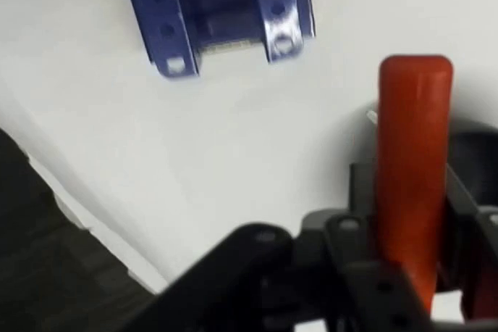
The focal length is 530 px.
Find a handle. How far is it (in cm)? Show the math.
Location: (414, 121)
Endpoints: (374, 180), (445, 185)
Size in pixels = √((445 − 374)² + (185 − 180)²) = 71 px
Real size ≈ 1.8 cm
Depth = focal length × real size ÷ size in pixels = 530 × 1.8 ÷ 71 = 13.4 cm
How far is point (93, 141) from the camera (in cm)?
41.6
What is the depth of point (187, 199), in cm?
43.7
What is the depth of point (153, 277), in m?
0.471
